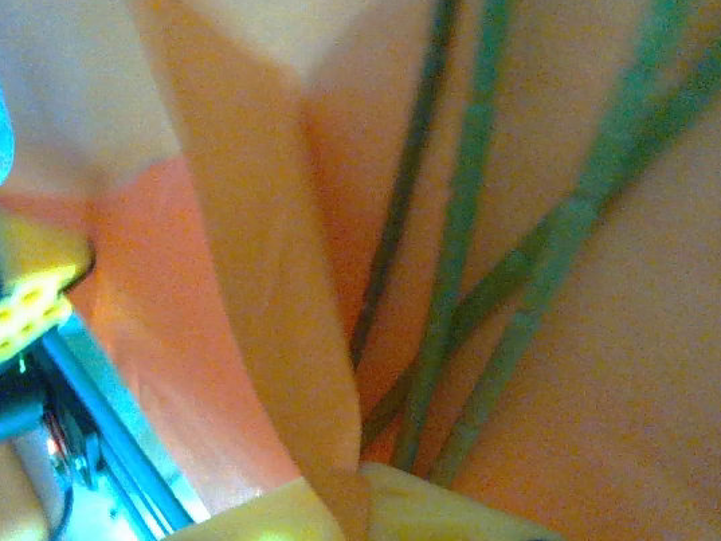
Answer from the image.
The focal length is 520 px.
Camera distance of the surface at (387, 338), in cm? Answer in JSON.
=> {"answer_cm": 13.3}
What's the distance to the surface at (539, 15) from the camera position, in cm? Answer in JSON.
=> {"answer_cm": 8.6}
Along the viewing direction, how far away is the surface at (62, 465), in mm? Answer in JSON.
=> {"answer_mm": 447}
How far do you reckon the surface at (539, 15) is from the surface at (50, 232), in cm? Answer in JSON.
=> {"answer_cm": 20.8}
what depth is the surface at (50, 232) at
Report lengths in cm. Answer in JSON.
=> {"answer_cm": 21.7}
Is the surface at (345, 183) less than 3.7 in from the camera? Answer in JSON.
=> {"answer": false}
